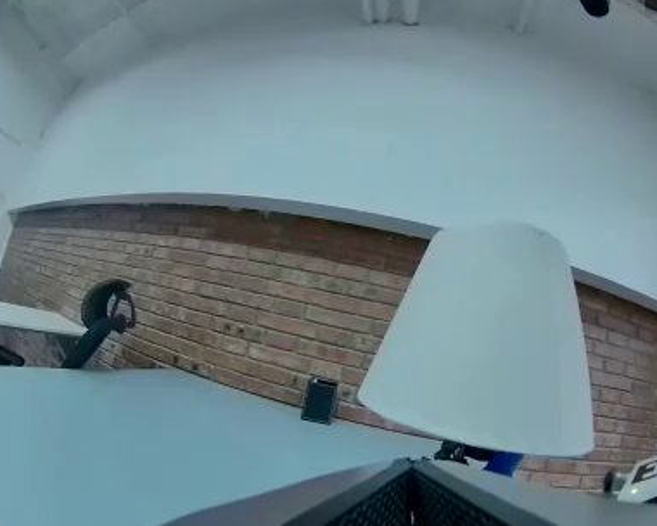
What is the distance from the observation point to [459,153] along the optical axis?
0.89 metres

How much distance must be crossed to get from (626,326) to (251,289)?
1557mm

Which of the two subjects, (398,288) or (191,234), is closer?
(398,288)

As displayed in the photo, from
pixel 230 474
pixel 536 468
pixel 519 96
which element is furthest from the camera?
pixel 519 96

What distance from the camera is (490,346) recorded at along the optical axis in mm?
137

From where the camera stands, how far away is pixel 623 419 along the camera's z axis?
1.525 feet

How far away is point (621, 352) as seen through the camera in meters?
0.57

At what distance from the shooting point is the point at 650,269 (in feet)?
1.77

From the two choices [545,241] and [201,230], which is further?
[201,230]

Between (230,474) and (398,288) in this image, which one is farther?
(398,288)

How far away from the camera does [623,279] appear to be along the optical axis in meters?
0.57

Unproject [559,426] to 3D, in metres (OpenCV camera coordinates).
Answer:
(0.138, 0.097, 0.097)

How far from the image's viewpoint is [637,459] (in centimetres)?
36.6

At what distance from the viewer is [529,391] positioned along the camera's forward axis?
0.371 ft

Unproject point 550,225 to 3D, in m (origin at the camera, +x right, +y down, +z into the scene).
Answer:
(0.744, -0.175, 0.709)

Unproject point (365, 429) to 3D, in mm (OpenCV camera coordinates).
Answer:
(92, 518, 707)

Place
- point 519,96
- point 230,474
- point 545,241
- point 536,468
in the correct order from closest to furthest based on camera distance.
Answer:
point 545,241 < point 230,474 < point 536,468 < point 519,96

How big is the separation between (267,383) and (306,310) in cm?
29.9

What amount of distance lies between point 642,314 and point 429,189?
42.81 inches

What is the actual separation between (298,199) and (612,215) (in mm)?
1216

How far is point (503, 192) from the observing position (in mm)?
793

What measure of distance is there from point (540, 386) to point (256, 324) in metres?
0.97

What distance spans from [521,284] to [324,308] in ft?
2.68
